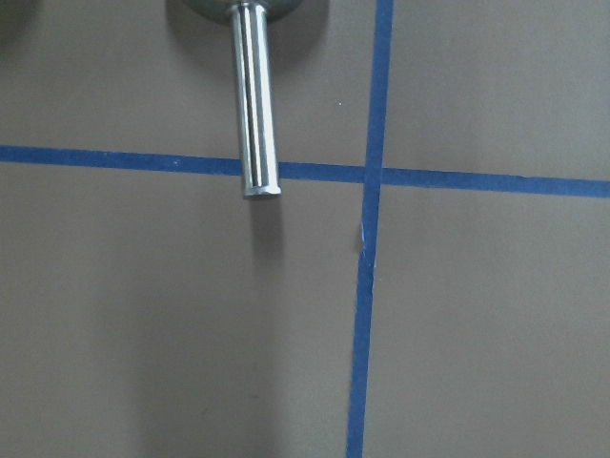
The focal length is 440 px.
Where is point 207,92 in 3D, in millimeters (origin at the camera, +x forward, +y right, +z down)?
(264, -59, -81)

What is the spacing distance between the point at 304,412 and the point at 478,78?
8.94 inches

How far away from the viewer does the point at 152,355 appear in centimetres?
27.1

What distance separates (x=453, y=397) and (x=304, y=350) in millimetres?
95

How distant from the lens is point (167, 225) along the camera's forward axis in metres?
0.27

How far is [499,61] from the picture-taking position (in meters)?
0.26

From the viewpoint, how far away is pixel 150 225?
0.27 m

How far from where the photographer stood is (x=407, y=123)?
26.3 centimetres

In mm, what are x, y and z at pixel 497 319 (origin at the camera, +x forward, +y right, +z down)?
(267, 116, 55)

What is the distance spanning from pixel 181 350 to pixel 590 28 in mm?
311

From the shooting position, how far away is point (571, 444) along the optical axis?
0.881 ft

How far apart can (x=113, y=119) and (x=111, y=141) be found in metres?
0.01

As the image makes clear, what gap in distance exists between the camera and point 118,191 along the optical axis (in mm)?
267

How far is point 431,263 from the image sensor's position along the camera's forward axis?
0.873 ft

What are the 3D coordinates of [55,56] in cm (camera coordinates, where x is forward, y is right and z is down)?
(26.5, -15.1, -10.3)

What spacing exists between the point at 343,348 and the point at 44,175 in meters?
0.21

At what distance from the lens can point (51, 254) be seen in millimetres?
269

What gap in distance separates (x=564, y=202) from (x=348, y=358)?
16.0cm
